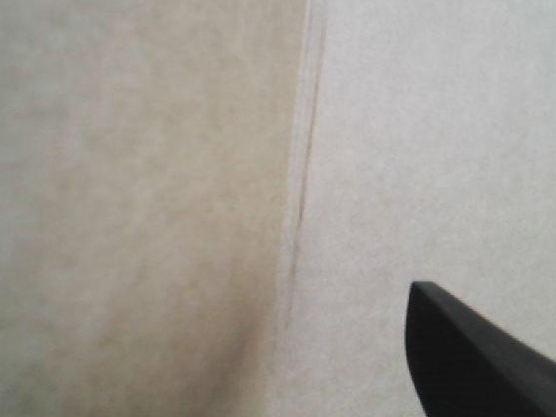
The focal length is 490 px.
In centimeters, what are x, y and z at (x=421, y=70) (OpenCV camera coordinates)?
(4.8, -4.6, 16.5)

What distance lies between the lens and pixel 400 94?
0.16 meters

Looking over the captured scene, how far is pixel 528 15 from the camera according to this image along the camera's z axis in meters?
0.19

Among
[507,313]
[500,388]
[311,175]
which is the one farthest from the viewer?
[507,313]

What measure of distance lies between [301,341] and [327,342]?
11 millimetres

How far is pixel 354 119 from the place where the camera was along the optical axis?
0.15 metres

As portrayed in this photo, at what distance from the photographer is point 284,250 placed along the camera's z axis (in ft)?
0.51

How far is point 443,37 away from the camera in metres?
0.17

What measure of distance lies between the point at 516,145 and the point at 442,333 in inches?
5.13

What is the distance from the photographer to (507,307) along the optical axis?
22.8cm

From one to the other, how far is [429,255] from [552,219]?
78 mm

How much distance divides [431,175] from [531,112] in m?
0.06

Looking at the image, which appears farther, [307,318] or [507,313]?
[507,313]

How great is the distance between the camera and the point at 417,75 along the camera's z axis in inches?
6.49

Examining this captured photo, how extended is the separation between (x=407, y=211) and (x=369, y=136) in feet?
0.12

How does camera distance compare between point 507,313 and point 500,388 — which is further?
point 507,313

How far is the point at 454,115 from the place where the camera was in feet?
0.59

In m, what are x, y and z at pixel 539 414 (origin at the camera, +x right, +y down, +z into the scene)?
(0.035, 0.028, 0.069)

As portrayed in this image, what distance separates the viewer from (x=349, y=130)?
0.510 feet

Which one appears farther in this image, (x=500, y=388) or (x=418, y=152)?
(x=418, y=152)

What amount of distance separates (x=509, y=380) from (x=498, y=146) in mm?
139

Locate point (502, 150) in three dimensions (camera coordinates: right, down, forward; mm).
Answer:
(89, -23, 198)

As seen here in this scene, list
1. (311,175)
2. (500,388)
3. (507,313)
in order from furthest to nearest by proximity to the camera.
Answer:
(507,313) > (311,175) > (500,388)
